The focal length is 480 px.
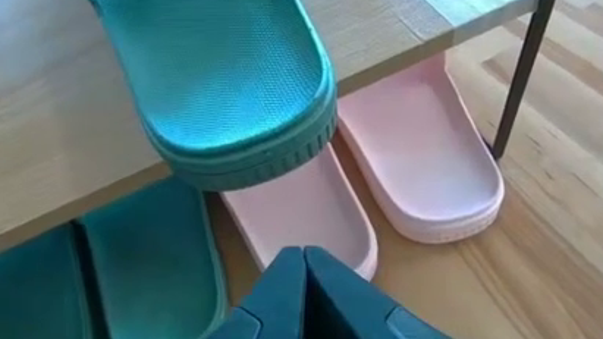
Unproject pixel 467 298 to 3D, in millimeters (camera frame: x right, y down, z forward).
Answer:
(101, 80, 299)

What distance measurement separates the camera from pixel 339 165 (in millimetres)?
363

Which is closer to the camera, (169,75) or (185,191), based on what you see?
(169,75)

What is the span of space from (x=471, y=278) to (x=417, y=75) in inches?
6.32

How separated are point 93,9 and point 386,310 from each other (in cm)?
27.2

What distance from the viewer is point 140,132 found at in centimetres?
21.6

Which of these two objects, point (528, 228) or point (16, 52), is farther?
point (528, 228)

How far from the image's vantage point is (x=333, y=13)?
250 millimetres

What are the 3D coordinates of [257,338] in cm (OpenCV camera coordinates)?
(-0.6, 2.3, 6.3)

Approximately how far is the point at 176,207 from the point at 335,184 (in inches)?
4.51

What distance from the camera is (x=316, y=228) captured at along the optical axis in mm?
314

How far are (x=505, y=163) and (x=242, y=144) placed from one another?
0.24 metres

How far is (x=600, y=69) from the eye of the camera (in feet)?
1.24

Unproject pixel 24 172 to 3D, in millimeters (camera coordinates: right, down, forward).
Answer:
(-130, 1, 212)

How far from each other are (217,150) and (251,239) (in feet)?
0.50

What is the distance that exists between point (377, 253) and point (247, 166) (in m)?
0.17

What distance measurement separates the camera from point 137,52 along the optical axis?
21.0cm

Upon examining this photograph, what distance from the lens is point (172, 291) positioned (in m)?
0.30

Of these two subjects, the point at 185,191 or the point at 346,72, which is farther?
the point at 185,191

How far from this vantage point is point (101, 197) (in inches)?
8.00

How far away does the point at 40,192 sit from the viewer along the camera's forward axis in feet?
0.67

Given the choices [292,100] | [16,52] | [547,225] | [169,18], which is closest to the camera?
[292,100]

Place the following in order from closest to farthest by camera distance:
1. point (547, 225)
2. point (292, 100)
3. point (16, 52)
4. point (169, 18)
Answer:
1. point (292, 100)
2. point (169, 18)
3. point (16, 52)
4. point (547, 225)
